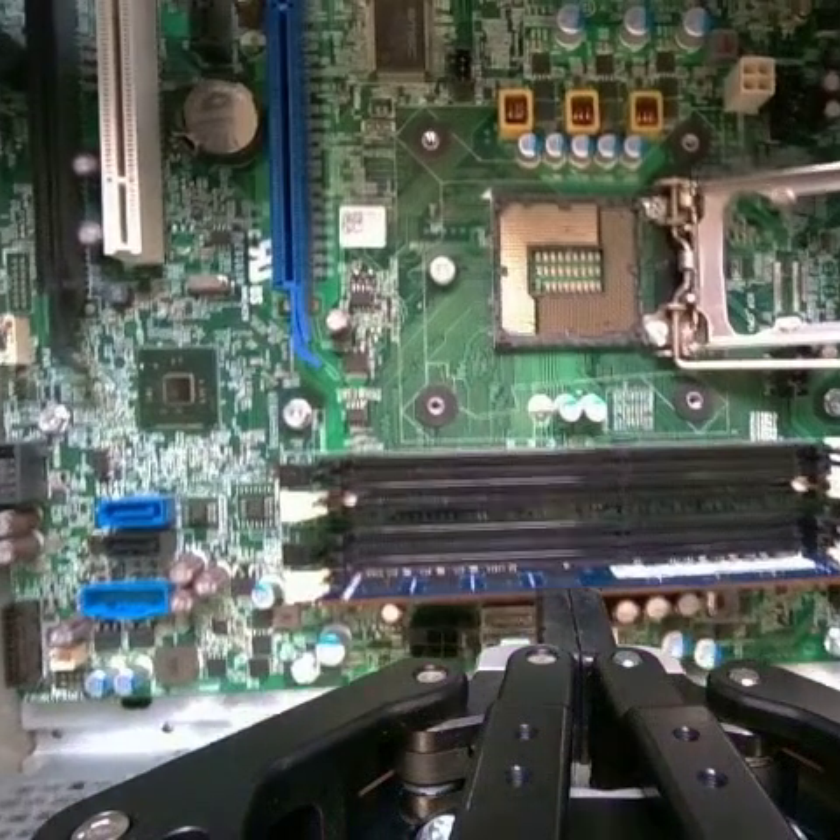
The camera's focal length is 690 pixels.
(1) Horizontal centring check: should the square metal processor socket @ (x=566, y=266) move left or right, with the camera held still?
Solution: left
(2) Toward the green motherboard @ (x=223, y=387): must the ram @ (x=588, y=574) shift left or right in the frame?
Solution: left
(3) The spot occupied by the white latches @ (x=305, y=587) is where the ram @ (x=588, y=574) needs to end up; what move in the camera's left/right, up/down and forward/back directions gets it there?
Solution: 7 cm to the left, 0 cm down, 1 cm back
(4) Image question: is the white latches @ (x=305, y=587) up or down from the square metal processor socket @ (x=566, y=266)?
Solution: down
